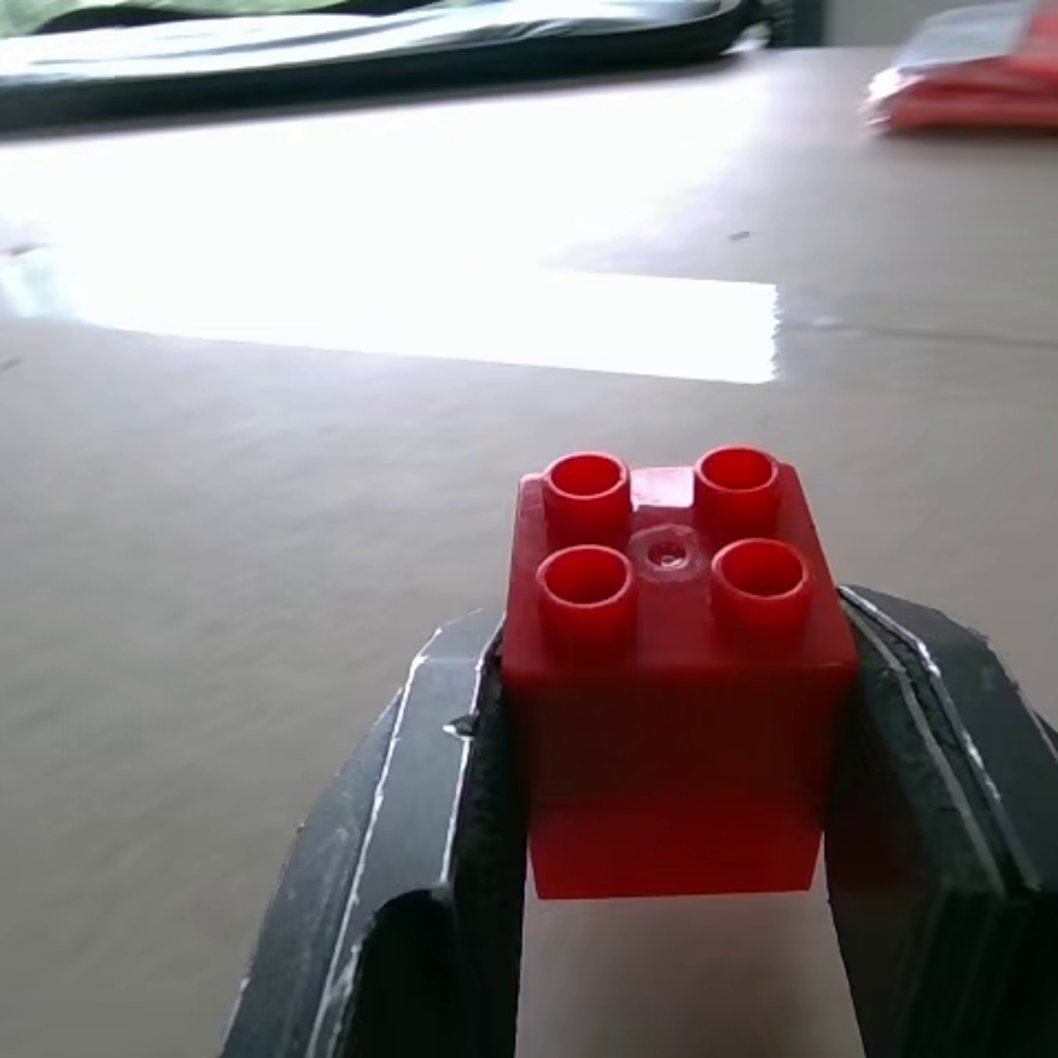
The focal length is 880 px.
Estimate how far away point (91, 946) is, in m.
0.10
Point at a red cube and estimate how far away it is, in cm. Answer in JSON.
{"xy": [679, 660], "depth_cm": 7.4}
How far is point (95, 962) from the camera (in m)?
0.10
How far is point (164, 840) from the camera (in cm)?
11.3
